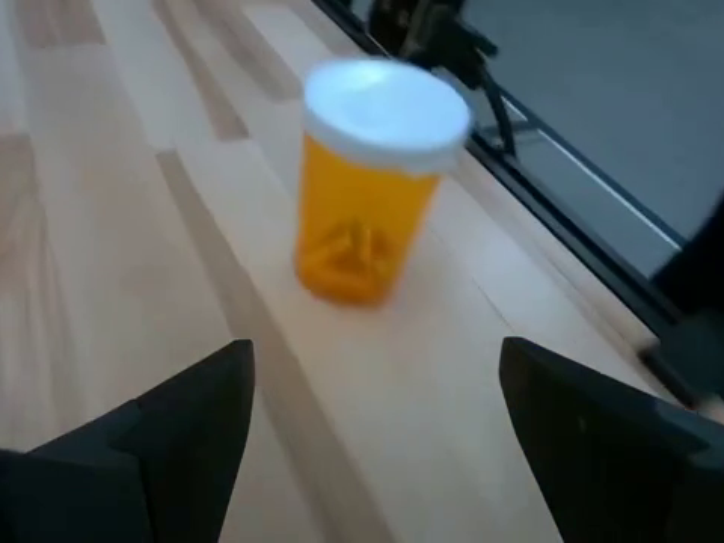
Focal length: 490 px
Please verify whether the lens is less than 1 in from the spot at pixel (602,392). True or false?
False
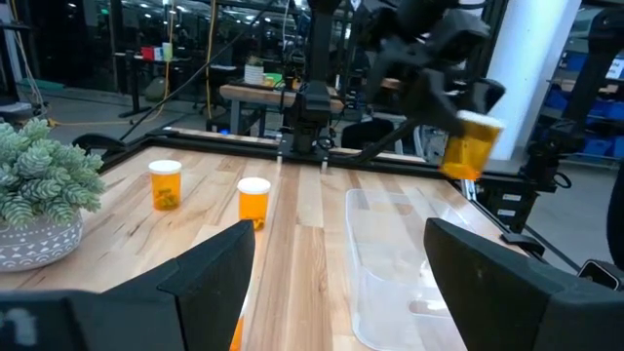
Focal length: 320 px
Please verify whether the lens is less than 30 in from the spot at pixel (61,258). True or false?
True
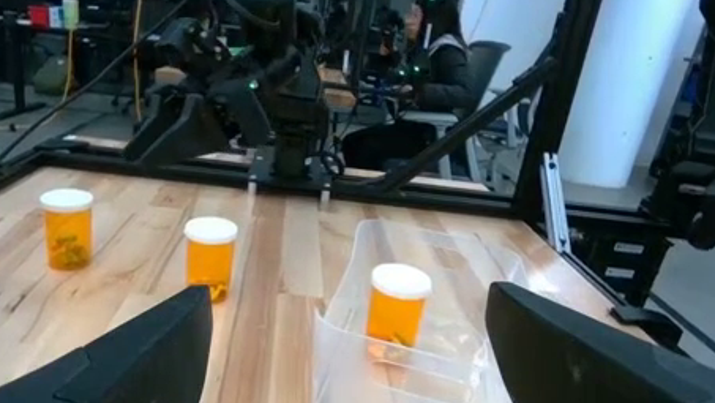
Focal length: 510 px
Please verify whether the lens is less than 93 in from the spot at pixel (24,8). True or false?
False
